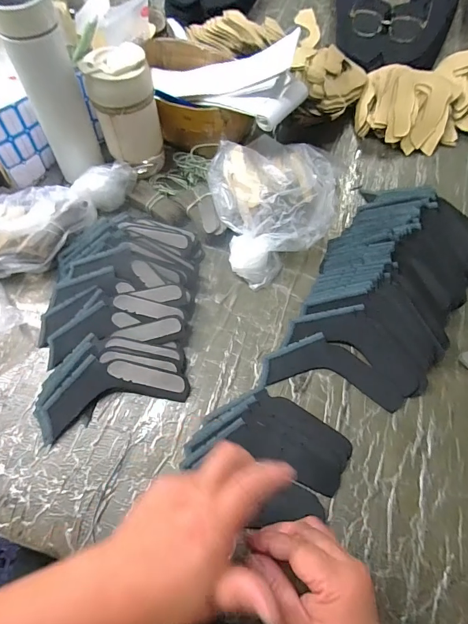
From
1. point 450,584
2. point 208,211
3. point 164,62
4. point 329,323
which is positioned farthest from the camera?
point 164,62

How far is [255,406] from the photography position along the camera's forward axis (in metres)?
0.403

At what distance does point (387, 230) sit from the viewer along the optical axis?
0.462m

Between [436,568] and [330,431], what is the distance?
0.142 metres

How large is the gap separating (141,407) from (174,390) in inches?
1.59

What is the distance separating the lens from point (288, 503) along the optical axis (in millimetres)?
360

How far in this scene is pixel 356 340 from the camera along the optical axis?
438 millimetres

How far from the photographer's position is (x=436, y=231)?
47.1 centimetres

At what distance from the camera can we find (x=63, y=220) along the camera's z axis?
0.481 m

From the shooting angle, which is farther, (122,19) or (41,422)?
(122,19)

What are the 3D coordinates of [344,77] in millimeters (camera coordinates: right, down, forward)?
(177, -375, 604)

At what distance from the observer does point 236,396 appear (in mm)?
417

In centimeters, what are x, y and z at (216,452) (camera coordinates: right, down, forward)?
(-1.3, 10.3, 27.9)

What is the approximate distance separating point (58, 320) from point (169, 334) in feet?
0.442

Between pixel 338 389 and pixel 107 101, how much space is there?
0.442 metres

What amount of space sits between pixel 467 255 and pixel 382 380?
0.198 metres

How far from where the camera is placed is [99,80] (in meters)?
0.446

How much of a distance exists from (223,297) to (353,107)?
1.338 feet

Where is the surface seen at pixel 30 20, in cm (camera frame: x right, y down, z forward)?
(-20.9, -30.0, 38.9)

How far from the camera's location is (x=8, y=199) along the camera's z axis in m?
0.493

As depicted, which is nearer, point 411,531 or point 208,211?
point 411,531

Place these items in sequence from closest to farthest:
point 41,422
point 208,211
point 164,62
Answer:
1. point 41,422
2. point 208,211
3. point 164,62

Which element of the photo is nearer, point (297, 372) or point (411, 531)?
point (411, 531)
